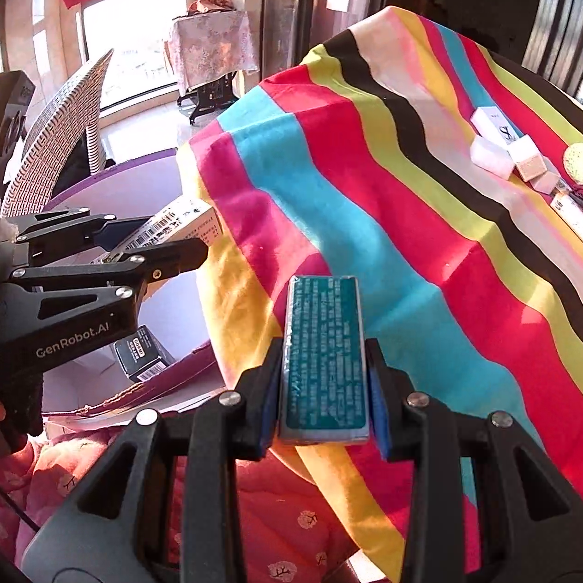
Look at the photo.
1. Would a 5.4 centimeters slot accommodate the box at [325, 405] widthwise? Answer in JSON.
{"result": true}
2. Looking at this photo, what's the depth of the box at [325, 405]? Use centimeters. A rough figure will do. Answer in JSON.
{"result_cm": 9}
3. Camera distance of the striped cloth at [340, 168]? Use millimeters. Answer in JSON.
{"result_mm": 258}
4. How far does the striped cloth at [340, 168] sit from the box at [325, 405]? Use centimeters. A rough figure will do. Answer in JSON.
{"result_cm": 22}
